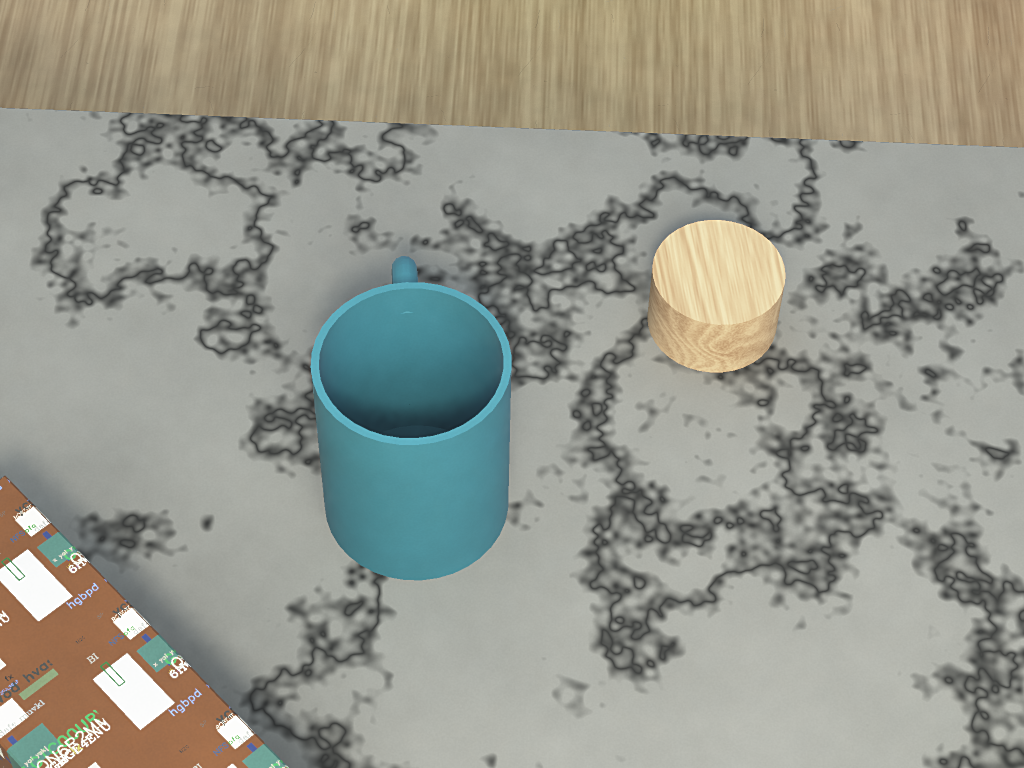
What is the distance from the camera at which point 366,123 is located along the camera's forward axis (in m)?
1.037

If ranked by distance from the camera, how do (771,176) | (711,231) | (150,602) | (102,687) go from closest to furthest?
(102,687) → (150,602) → (711,231) → (771,176)

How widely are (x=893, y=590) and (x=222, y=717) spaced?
0.938ft

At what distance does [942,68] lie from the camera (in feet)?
6.653

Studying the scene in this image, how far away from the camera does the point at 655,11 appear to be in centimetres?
206.4

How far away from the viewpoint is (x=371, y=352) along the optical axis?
34.93 inches

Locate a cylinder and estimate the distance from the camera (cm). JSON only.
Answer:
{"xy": [715, 295], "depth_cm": 94.1}

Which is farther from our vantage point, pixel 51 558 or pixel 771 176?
pixel 771 176

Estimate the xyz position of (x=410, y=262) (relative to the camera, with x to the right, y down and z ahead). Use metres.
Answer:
(-0.040, -0.047, 0.888)

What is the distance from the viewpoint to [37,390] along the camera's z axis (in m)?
0.949

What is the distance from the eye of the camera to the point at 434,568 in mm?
893

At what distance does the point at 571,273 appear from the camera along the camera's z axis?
0.989 meters

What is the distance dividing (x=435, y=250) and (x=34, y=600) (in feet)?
0.924

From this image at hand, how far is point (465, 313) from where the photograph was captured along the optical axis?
86.4cm

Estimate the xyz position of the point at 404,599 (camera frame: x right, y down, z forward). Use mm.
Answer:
(-42, 85, 894)

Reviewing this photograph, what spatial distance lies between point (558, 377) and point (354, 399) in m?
0.098

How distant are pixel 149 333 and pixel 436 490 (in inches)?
7.26

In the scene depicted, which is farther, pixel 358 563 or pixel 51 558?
pixel 358 563
